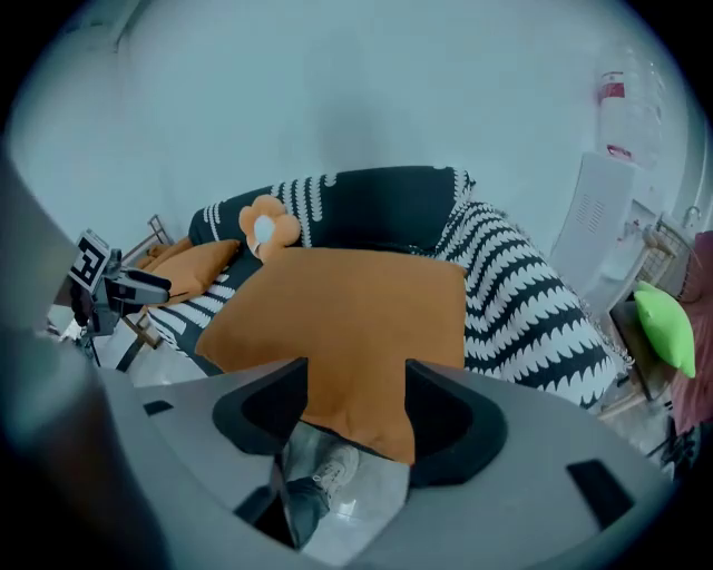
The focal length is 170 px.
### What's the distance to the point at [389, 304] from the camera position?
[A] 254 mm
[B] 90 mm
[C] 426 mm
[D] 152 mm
A

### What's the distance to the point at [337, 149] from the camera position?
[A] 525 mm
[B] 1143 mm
A

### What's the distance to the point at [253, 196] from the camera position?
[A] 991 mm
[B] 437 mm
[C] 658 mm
C

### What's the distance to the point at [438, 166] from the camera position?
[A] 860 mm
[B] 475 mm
B

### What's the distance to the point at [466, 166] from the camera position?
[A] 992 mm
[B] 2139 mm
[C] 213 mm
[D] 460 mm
D

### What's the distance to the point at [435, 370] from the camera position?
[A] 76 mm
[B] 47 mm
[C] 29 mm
A

